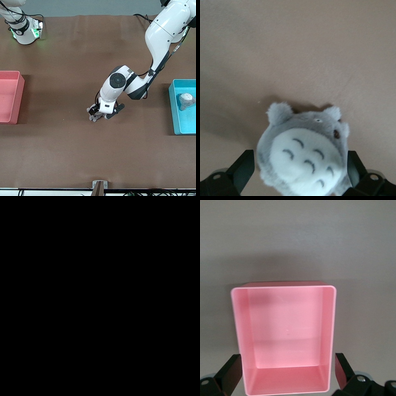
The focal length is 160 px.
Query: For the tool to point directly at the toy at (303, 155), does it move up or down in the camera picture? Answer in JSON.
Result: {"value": "up"}
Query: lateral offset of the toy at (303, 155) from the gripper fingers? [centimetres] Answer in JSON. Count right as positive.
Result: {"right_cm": 0.4}
